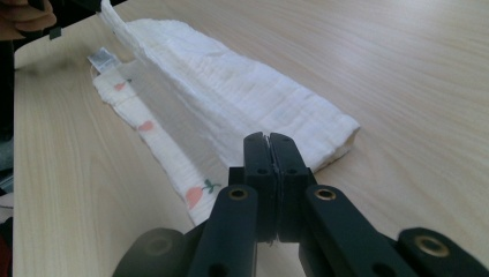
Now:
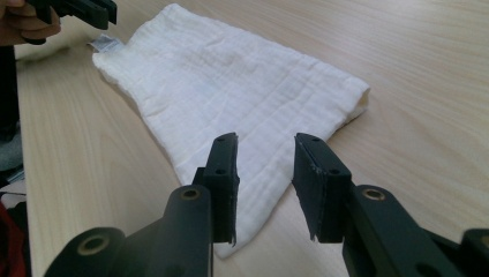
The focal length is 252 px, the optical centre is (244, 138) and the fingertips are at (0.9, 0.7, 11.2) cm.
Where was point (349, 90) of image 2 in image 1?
[342, 124]
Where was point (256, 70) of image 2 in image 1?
[253, 89]
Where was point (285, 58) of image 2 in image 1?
[283, 84]
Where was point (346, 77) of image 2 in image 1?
[339, 112]
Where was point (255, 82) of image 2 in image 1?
[251, 102]
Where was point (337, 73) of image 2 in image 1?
[331, 106]
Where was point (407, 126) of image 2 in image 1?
[390, 170]
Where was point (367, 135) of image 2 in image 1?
[350, 177]
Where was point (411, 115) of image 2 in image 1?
[394, 159]
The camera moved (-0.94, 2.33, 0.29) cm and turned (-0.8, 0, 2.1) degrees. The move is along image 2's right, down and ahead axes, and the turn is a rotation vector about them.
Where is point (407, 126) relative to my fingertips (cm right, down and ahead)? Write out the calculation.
In image 1: (390, 170)
Lens distortion: small
Corrected for the turn = (390, 170) rotated by (0.8, 0, -2.1) degrees = (391, 161)
Shift in y = 161 - 126 = 35 px
Pixels from centre = 161 - 138 = 23 px
Depth = (focal length · move down - pixels from centre · move ahead) / shift = (252 · 2.33 - 23 · 0.29) / 35 = (587.16 - 6.67) / 35 = 580.49 / 35 = 16.6 cm
Right of the camera ≈ 10.9 cm
Down from the camera ≈ -0.8 cm
From the fingertips = (right, down, depth) - fingertips = (10.9, -0.8, 16.6) - (0.9, 0.7, 11.2) = (10.0, -1.5, 5.4) cm
Is that point where the fingertips would close? no
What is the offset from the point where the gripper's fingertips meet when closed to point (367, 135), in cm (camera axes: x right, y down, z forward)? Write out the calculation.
In image 1: (350, 177)
Lens distortion: small
Corrected for the turn = (350, 177) rotated by (0.8, 0, -2.1) degrees = (351, 170)
Shift in y = 170 - 135 = 35 px
Pixels from centre = 170 - 138 = 32 px
Depth = (focal length · move down - pixels from centre · move ahead) / shift = (252 · 2.33 - 32 · 0.29) / 35 = (587.16 - 9.28) / 35 = 577.88 / 35 = 16.5 cm
Right of the camera = (x - centre x) · depth / focal length = (367 - 244) · 16.5 / 252 = 8.1 cm
Down from the camera = (y - centre y) · depth / focal length = (135 - 138) · 16.5 / 252 = -0.2 cm
From the fingertips = (right, down, depth) - fingertips = (8.1, -0.2, 16.5) - (0.9, 0.7, 11.2) = (7.2, -0.9, 5.3) cm
Is that point where the fingertips would close? no
